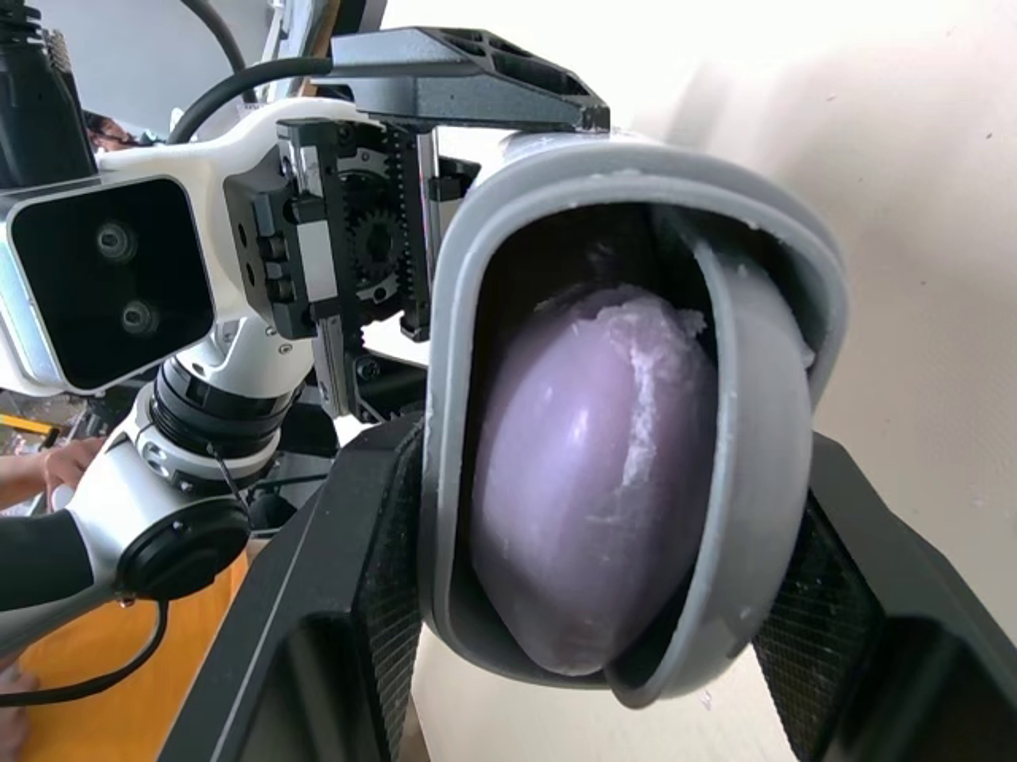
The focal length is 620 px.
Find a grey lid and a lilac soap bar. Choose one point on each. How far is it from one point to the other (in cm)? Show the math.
Grey lid: at (771, 308), depth: about 6.0 cm
Lilac soap bar: at (595, 456), depth: about 5.7 cm
Offset in the image plane: about 2.3 cm
Depth offset = 6.0 - 5.7 = 0.3 cm
Straight-line distance = sqrt(offset in the image plane^2 + depth offset^2) = sqrt(2.3^2 + 0.3^2) = 2.3 cm
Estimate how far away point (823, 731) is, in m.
0.064
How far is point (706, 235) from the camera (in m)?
0.062
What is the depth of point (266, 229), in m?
0.138
